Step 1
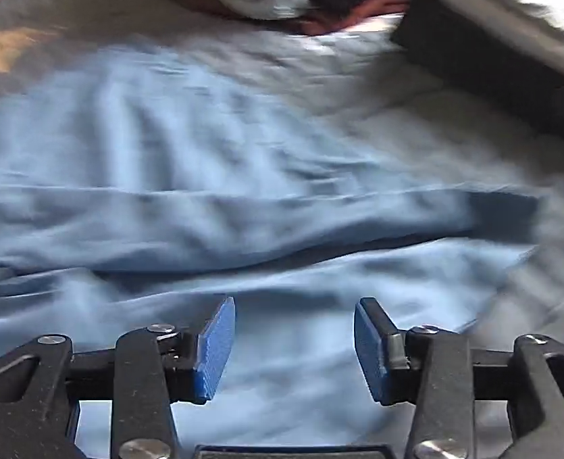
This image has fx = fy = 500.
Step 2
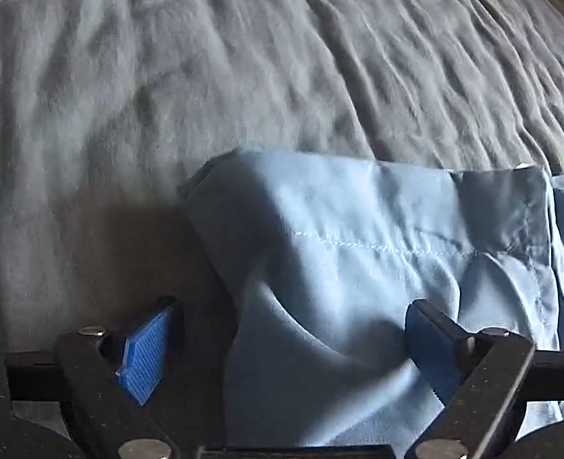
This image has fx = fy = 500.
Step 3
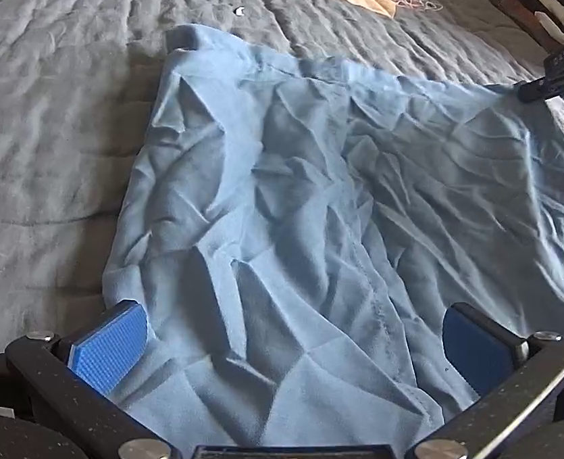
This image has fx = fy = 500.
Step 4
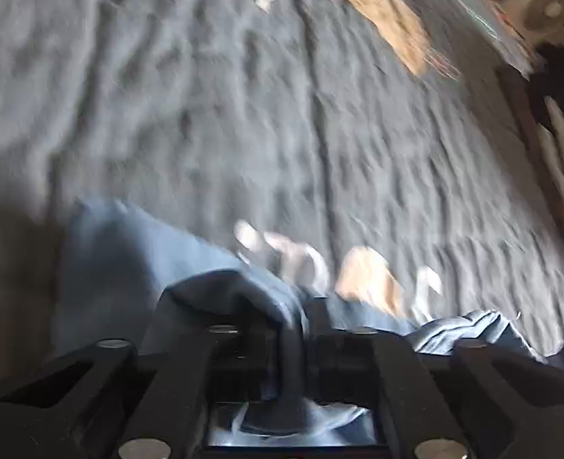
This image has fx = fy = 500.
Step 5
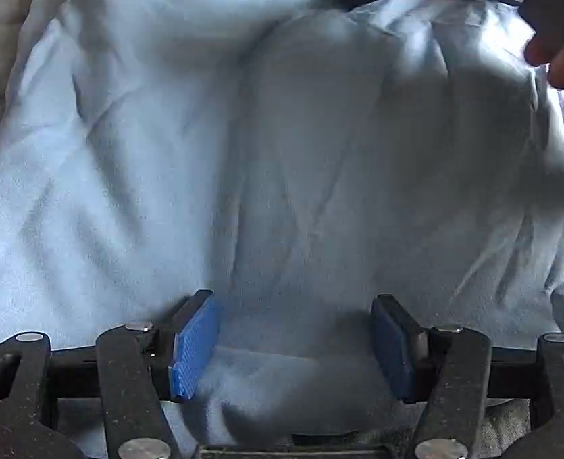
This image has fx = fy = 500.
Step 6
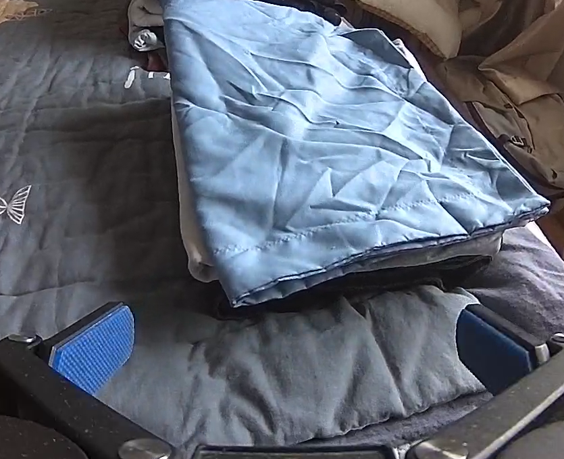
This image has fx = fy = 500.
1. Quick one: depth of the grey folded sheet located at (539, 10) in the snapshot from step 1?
34.6 cm.
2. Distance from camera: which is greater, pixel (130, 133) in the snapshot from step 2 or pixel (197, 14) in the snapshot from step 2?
Pixel (197, 14) in the snapshot from step 2.
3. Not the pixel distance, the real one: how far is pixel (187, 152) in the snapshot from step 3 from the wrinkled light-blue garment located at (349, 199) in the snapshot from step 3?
10.4 cm.
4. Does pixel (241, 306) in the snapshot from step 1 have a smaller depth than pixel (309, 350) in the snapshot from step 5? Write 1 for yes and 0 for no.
0
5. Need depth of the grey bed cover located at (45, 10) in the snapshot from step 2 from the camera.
18.8 cm.
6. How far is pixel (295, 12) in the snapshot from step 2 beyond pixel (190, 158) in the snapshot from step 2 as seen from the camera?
6.6 cm.
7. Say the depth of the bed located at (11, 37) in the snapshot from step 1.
65.7 cm.
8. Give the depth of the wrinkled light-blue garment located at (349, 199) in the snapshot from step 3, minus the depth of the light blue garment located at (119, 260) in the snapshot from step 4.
14.4 cm.
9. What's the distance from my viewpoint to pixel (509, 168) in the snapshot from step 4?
57.9 cm.
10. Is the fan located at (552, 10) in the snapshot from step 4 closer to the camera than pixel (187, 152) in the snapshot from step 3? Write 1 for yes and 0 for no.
0
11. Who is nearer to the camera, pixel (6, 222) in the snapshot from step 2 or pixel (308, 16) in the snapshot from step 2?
Pixel (6, 222) in the snapshot from step 2.
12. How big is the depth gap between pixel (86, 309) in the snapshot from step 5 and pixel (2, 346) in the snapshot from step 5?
4.2 cm.
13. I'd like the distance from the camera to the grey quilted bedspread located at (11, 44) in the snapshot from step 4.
19.5 cm.
